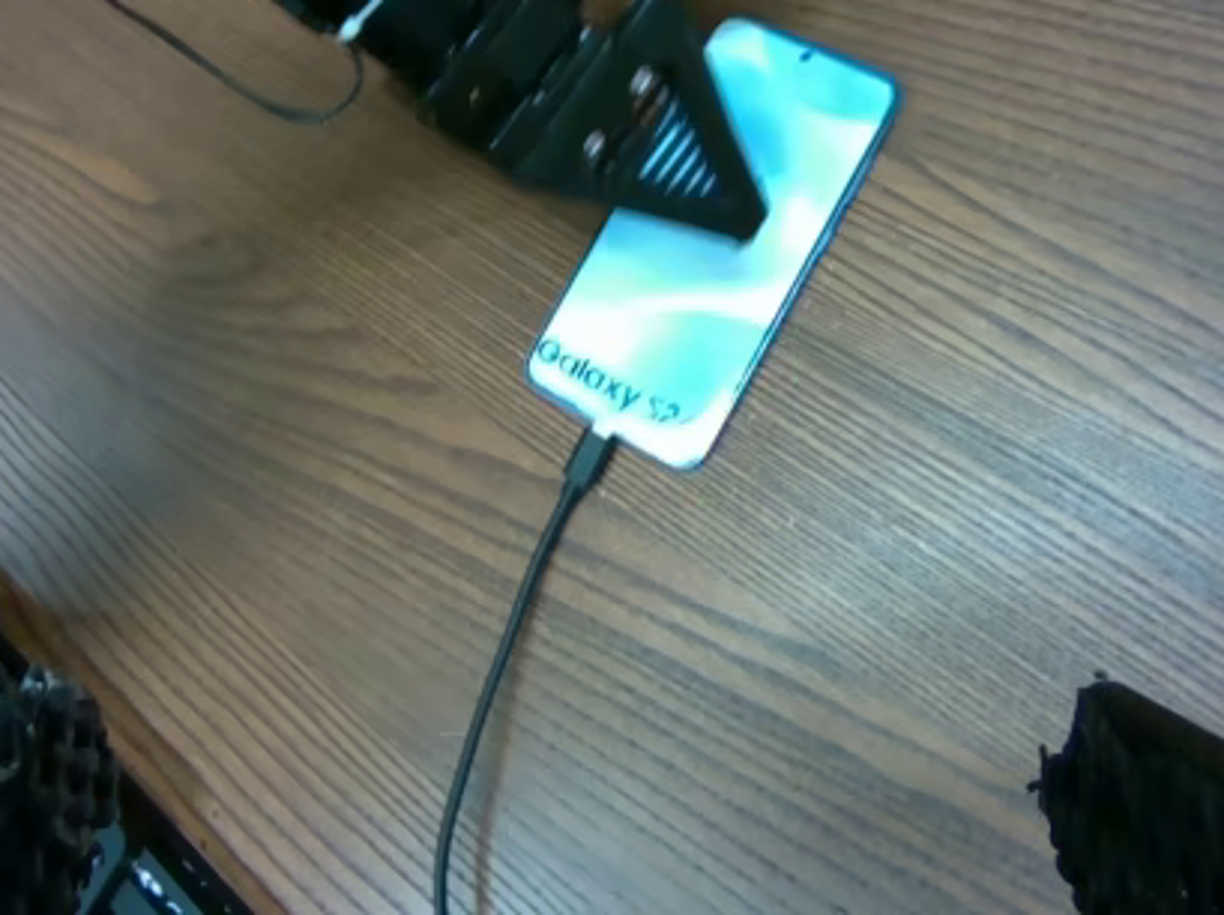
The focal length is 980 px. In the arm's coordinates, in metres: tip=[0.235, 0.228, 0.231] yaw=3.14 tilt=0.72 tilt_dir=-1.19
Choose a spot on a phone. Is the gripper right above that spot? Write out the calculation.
Phone: at (650, 348)
Going straight down, the gripper lands at: (834, 642)
Offset right in the image ≈ -0.060 m
Offset up in the image ≈ 0.103 m
Image right, in the arm's axes = (cos(yaw), sin(yaw)) = (cos(3.14), sin(3.14)) = (-1.000, 0.002)
Image up, in the arm's axes = (-sin(yaw), cos(yaw)) = (-0.002, -1.000)
Move = offset right × image right + offset up × image up = -0.060 × (-1.000, 0.002) + 0.103 × (-0.002, -1.000) = (0.060, -0.103) m
Target = tip + move = (0.235, 0.228) + (0.060, -0.103) = (0.295, 0.125) m
Length of the move = √(0.060² + (-0.103)²) = 0.119 m
Lined up (within 0.02 m)? 0.119 ≥ 0.02, so no
